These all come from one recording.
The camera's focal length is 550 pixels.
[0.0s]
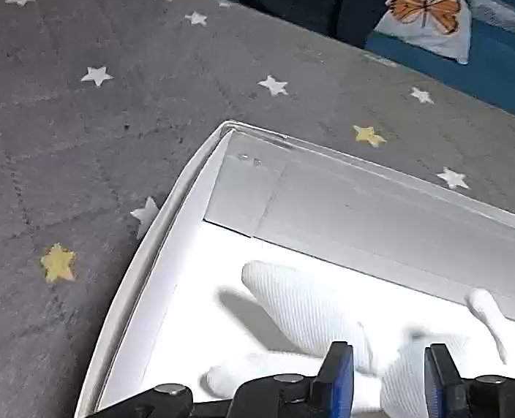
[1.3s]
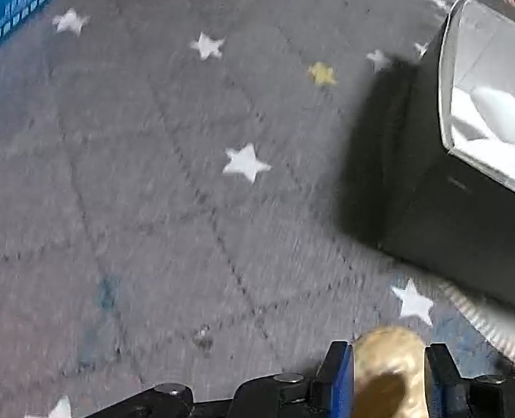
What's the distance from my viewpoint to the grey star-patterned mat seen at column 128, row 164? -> It's 25.4 cm away.
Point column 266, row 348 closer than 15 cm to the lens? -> no
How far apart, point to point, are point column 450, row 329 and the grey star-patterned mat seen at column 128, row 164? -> Around 17.1 cm, point to point.
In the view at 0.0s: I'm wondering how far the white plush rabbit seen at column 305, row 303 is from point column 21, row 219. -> approx 16.0 cm
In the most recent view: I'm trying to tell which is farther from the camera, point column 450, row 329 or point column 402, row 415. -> Farther: point column 450, row 329
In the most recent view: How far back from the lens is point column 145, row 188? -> Point column 145, row 188 sits about 24.8 cm away.
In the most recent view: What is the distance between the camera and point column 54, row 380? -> That's 18.1 cm.
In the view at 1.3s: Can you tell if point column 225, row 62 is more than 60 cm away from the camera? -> no
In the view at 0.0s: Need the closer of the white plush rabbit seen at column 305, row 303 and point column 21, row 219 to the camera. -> Closer: the white plush rabbit seen at column 305, row 303
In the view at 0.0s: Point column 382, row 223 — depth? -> Its depth is about 27.8 cm.
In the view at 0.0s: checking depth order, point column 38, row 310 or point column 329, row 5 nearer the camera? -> That would be point column 38, row 310.
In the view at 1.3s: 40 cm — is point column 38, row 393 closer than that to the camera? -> yes
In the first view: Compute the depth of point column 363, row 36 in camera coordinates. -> 118.3 cm or so.
